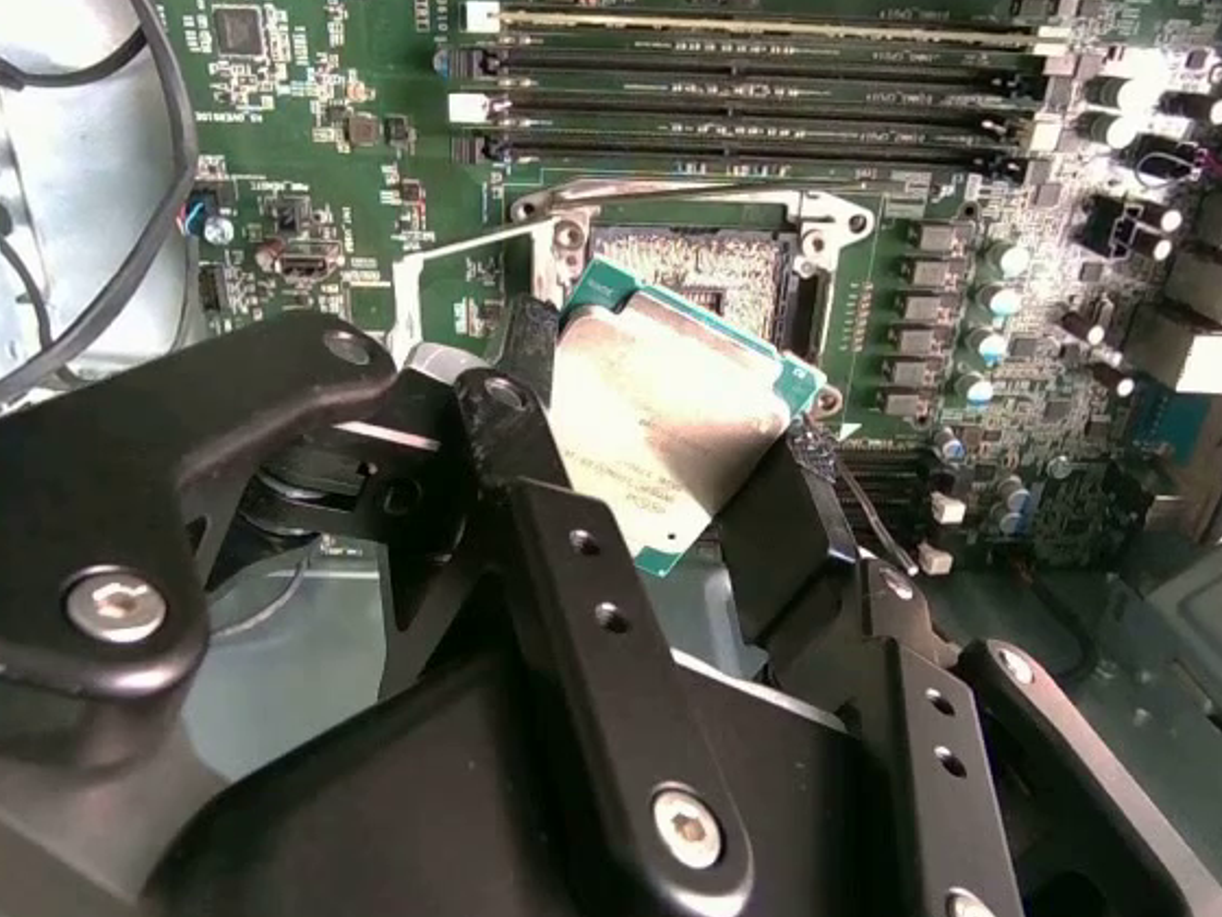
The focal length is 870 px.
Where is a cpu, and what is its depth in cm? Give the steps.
Pixel: (677, 407)
Edges: (563, 321), (743, 480)
Span in pixels = √((743 − 563)² + (480 − 321)²) = 240 px
Real span ≈ 4.2 cm
Depth = focal length × real span / span in pixels = 870 × 4.2 / 240 = 15.2 cm
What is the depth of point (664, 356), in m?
0.142
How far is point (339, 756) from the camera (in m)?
0.065
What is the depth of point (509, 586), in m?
0.087
